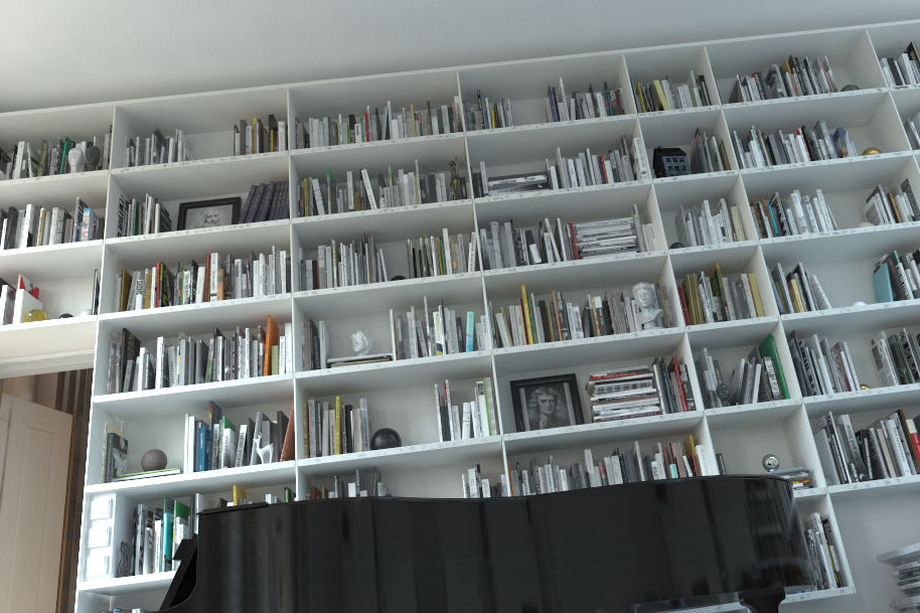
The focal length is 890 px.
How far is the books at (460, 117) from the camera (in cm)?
452.7
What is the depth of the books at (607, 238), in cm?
425.5
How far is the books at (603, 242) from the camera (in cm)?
425.0
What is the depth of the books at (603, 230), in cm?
428.3
